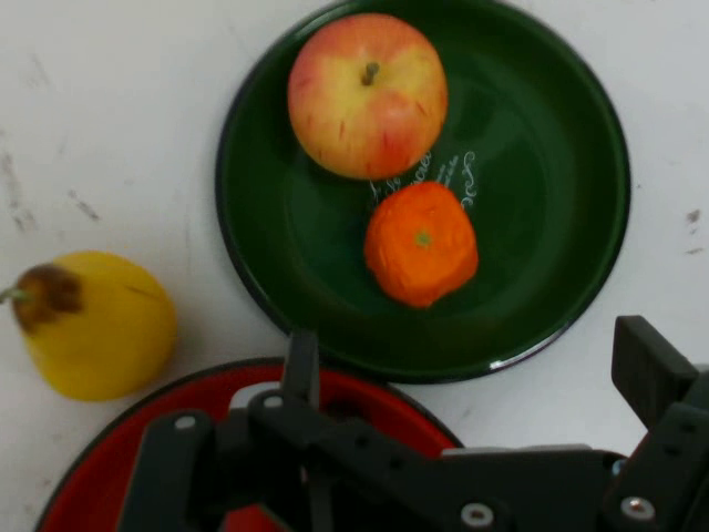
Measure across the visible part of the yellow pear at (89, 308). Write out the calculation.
Real span ≈ 7.5 cm
Edge pixels: (61, 256), (136, 391)
Span in the image = √((136 − 61)² + (391 − 256)²) = 154 px
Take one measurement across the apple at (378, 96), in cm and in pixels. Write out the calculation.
Real span ≈ 8.0 cm
Edge pixels: (287, 96), (447, 96)
Span in the image = 447 − 287 = 160 px
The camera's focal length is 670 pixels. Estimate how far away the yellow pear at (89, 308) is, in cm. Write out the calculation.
Distance from the camera = focal length × real span / span in the image = 670 × 7.5 / 154 = 32.6 cm
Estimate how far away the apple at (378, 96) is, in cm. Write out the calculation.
Distance from the camera = focal length × real span / span in the image = 670 × 8.0 / 160 = 33.5 cm
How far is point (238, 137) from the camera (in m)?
0.367
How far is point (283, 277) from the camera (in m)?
0.362
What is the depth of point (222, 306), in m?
0.373
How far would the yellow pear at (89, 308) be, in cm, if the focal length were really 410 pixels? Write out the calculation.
Distance from the camera = focal length × real span / span in the image = 410 × 7.5 / 154 = 20.0 cm
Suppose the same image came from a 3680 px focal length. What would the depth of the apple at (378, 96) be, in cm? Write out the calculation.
Distance from the camera = focal length × real span / span in the image = 3680 × 8.0 / 160 = 184.0 cm
